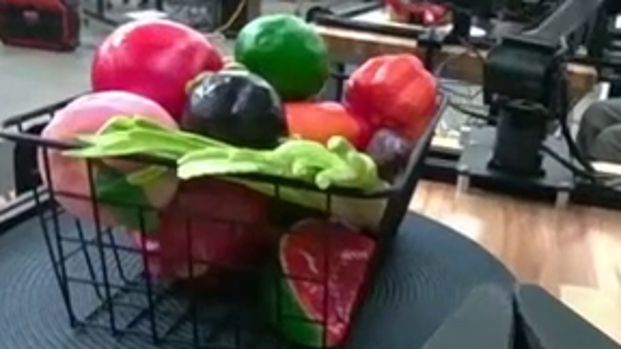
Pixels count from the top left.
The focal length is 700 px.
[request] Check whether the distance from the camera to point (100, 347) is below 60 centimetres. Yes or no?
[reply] Yes
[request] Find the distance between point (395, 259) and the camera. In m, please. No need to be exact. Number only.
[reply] 0.56
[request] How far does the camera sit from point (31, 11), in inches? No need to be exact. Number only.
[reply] 207
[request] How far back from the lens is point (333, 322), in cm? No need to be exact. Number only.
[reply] 42
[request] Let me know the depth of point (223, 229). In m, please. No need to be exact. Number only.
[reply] 0.43
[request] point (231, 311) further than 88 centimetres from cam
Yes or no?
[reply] No
